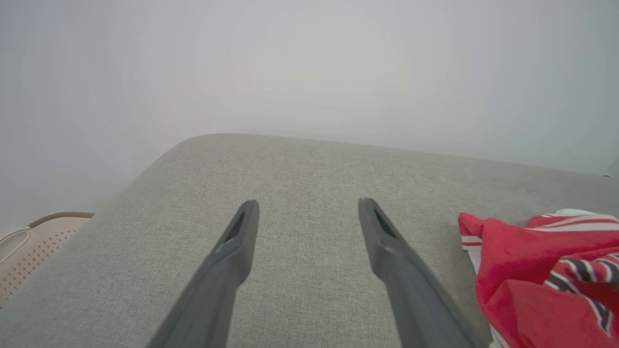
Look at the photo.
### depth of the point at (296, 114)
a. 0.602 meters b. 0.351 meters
a

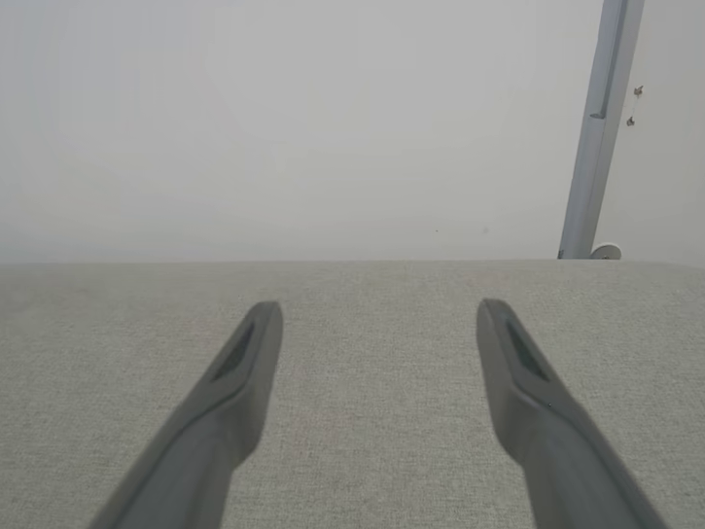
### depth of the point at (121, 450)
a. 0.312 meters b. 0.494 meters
a

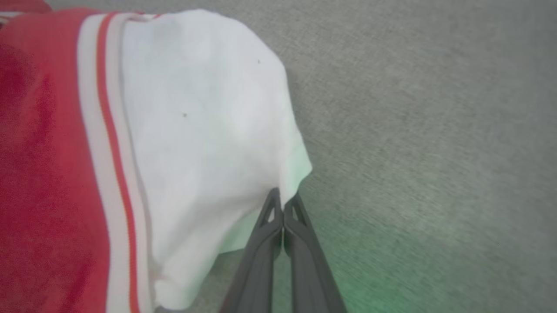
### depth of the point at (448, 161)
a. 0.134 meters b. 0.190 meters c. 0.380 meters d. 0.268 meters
a

